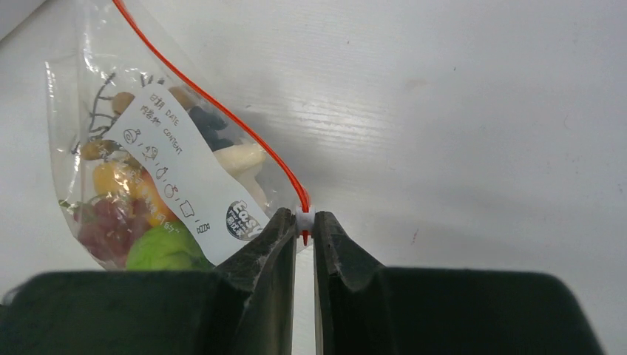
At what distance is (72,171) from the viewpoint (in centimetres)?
37.3

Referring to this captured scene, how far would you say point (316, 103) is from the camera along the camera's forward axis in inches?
12.26

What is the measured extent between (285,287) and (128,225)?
0.224 metres

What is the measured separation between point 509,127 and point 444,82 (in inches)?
2.69

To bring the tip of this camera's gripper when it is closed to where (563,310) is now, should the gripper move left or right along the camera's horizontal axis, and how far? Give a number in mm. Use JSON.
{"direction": "right", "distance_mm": 28}

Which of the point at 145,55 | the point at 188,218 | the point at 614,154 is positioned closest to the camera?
the point at 188,218

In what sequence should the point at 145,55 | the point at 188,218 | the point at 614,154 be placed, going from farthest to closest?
the point at 145,55 → the point at 614,154 → the point at 188,218

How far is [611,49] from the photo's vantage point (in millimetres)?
259

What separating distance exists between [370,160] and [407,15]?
0.447 feet

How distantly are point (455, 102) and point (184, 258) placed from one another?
0.866ft

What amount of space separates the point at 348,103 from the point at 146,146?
0.181 meters

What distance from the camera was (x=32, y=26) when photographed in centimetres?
37.5

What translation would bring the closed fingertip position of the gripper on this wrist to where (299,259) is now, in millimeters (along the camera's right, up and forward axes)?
(-10, -66, 173)

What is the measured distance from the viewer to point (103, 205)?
0.288 meters

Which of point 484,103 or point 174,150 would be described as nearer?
point 174,150

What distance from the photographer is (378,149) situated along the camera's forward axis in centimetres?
30.2

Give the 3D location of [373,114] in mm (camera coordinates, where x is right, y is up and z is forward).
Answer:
(59, 58, 301)

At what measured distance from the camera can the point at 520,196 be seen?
27.8 centimetres

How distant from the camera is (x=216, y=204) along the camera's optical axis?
184mm

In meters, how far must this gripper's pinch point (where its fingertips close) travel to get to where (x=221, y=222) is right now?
0.059

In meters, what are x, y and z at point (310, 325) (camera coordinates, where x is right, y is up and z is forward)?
(-0.001, -0.153, 0.325)

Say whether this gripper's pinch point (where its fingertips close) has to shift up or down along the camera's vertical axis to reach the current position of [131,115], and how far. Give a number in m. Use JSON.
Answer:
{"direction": "up", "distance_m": 0.060}

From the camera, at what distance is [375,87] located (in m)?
0.299

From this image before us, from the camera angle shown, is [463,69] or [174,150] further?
[463,69]

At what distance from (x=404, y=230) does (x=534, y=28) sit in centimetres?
20.7

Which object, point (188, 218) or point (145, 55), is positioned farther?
point (145, 55)

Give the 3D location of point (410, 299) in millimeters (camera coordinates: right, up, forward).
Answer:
(10, -13, 32)
